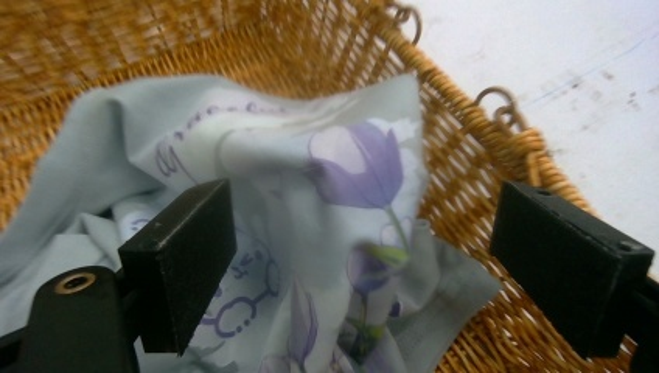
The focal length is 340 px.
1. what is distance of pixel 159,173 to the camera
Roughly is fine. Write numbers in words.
Fourteen centimetres
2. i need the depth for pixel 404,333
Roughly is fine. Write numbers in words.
Seventeen centimetres
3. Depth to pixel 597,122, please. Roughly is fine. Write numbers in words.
Twenty-four centimetres
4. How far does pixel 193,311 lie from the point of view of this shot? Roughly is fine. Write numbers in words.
Eight centimetres
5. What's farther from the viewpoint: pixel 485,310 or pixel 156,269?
Pixel 485,310
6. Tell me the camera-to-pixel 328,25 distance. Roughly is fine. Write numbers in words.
Twenty-one centimetres
